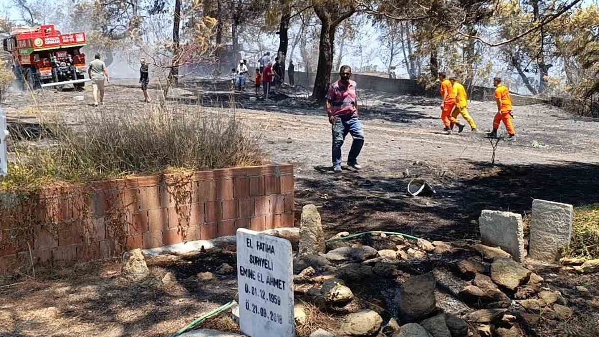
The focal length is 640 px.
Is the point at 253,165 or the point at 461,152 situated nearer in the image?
the point at 253,165

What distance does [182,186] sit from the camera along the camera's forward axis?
17.8 feet

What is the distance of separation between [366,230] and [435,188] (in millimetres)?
2387

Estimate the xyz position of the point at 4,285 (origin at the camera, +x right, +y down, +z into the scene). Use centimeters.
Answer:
(-209, 83, 445)

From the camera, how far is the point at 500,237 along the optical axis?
4920 mm

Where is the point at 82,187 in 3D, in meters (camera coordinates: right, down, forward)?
(-1.67, 0.15, 4.84)

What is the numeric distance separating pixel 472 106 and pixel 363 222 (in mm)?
17759

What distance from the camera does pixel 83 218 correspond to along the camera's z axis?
191 inches

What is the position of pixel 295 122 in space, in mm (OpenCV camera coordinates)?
(-102, -1125, 15513)

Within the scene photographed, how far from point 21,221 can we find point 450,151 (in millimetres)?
8484

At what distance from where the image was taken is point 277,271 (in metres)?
3.16

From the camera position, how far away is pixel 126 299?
4.28 metres

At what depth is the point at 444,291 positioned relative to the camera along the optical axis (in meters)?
4.08

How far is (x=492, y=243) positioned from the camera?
16.4 feet

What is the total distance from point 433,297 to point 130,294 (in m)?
2.05

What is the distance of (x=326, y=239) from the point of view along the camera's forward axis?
598 cm

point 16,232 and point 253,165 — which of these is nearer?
point 16,232

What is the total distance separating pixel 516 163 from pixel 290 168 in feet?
17.8

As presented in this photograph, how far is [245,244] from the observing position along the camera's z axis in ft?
11.0

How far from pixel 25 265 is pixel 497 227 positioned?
11.6 ft

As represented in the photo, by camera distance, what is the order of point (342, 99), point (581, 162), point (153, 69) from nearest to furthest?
point (342, 99) < point (581, 162) < point (153, 69)

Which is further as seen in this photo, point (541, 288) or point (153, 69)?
point (153, 69)

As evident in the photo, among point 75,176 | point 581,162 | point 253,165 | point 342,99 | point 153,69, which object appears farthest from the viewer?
point 153,69
